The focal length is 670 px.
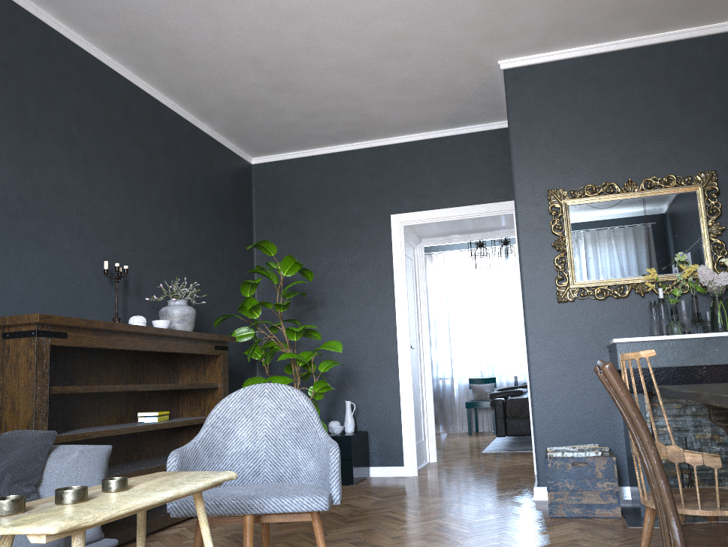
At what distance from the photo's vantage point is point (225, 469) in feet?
8.80

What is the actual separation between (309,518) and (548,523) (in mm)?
1659

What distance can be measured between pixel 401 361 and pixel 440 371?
4656 millimetres

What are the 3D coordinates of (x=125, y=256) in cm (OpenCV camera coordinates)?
(-158, -11, 443)

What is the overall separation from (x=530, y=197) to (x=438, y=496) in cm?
215

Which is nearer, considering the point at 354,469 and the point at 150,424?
the point at 150,424

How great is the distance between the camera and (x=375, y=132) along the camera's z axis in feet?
19.5

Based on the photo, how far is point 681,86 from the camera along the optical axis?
4.40 metres

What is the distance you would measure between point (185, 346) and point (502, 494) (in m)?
2.34

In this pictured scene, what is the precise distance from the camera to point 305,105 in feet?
17.5

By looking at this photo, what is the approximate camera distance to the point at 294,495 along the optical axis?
237cm

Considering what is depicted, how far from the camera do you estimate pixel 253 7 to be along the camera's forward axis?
3.94 metres

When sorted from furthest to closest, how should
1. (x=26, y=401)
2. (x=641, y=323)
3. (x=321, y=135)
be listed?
(x=321, y=135)
(x=641, y=323)
(x=26, y=401)

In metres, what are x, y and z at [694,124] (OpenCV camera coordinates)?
(2.15, -0.97, 4.34)

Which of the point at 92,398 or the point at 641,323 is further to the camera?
the point at 641,323

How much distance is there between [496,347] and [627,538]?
6904 mm

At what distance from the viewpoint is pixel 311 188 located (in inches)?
248

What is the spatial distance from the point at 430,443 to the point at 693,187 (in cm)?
349

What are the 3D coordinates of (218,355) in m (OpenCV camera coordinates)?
(-1.03, 0.58, 4.71)

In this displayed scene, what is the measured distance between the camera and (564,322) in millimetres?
4383

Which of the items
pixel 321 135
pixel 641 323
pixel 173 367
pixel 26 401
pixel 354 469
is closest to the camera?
pixel 26 401

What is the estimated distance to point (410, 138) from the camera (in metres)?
6.07
